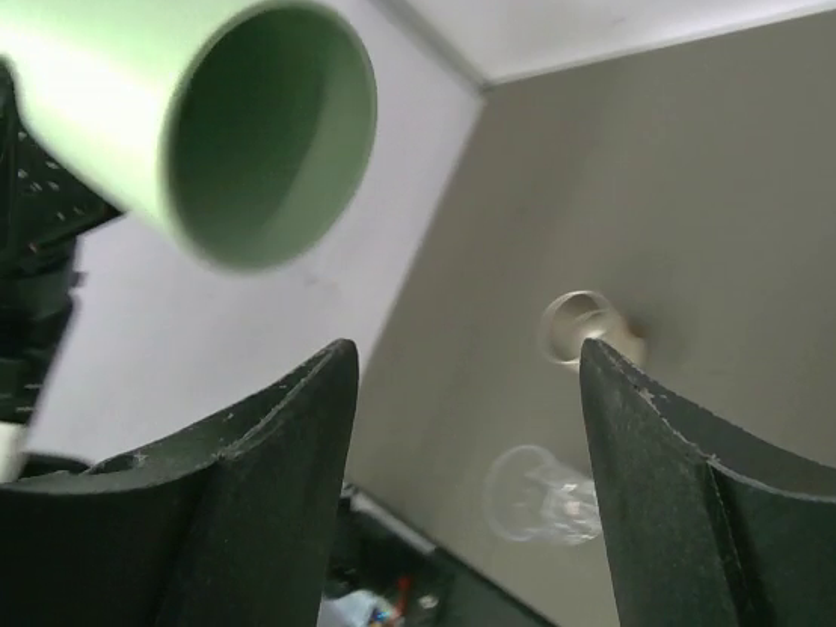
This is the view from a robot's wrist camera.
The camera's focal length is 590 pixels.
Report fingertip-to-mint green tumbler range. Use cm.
12.3 cm
